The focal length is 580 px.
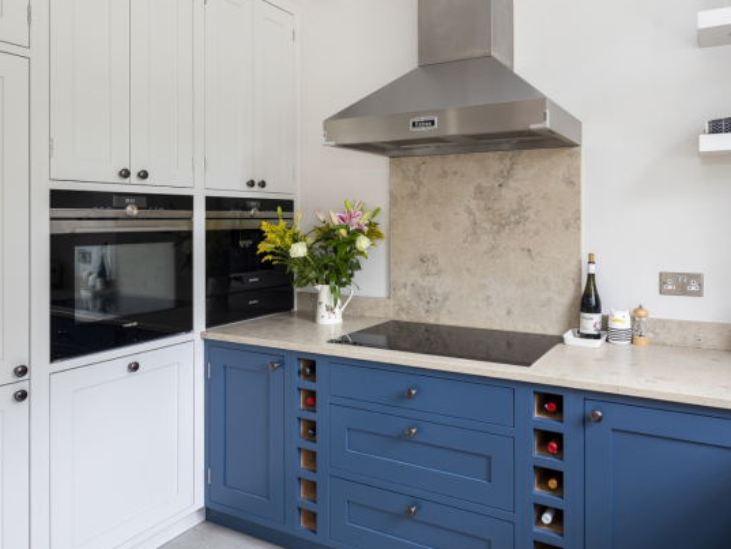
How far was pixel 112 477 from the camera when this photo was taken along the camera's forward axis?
2298mm

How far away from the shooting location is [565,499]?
179 cm

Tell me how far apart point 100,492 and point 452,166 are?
1.94 m

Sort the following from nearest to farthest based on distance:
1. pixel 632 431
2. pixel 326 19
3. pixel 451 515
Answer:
1. pixel 632 431
2. pixel 451 515
3. pixel 326 19

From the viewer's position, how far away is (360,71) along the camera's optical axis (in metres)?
2.94

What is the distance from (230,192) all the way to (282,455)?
120 cm

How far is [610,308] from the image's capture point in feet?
7.59

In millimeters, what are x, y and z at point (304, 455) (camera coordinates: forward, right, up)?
(2421, -244, -742)

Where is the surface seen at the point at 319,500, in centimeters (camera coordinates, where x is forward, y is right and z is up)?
(232, -17, -89)

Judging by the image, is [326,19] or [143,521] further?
[326,19]

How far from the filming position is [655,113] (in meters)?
2.16

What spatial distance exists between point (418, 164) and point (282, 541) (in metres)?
1.78

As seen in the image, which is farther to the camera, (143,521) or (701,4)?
(143,521)

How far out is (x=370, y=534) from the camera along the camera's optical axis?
2213mm

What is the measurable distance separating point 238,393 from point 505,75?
1713mm

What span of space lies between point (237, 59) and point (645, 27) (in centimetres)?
179

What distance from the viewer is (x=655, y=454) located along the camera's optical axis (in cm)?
165

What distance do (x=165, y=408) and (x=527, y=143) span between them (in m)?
1.87

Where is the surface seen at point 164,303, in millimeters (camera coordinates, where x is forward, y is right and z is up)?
(2451, -819, -115)

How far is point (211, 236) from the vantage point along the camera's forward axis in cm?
264

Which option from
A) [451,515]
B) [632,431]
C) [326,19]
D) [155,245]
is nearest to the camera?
[632,431]

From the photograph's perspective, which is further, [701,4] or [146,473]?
[146,473]

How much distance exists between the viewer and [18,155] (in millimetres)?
1939
